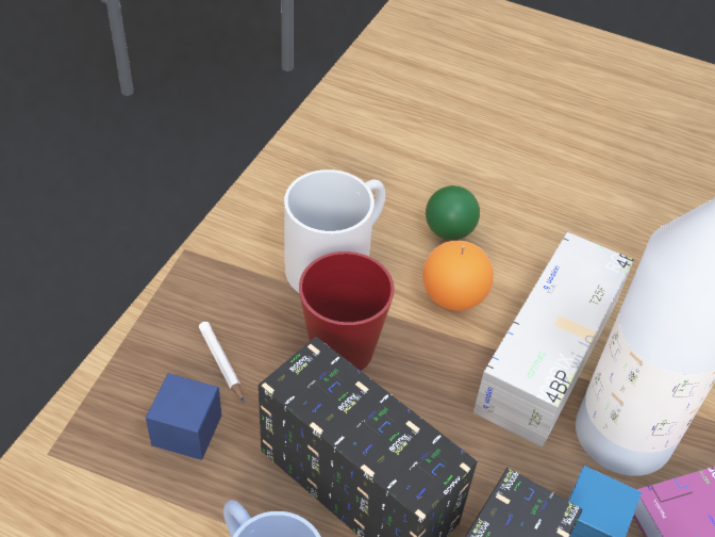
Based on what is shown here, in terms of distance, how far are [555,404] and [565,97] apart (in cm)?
50.3

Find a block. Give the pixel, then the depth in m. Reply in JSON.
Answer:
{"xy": [184, 416], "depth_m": 0.809}

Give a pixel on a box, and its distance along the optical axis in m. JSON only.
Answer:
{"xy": [551, 339], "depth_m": 0.858}

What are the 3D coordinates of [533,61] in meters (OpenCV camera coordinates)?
(0.224, -0.263, 1.234)

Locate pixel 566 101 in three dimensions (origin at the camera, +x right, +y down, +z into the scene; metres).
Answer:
(0.255, -0.203, 1.184)

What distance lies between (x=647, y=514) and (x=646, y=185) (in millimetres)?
422

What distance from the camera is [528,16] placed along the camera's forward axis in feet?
4.26

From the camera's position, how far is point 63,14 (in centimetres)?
239.2

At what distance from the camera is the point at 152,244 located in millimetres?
1906

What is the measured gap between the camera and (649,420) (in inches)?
30.84

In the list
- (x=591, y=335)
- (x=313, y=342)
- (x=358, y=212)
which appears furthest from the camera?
(x=358, y=212)

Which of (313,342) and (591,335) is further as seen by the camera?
(591,335)

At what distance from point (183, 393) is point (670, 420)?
0.40m

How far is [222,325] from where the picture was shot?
0.93m

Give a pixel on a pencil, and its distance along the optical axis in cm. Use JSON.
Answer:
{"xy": [221, 359], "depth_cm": 89.5}

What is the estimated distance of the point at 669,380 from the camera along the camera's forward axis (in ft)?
2.43

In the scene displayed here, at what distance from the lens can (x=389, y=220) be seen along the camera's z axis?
1038 millimetres

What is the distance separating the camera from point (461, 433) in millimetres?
868

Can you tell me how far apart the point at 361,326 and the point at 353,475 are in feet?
0.47
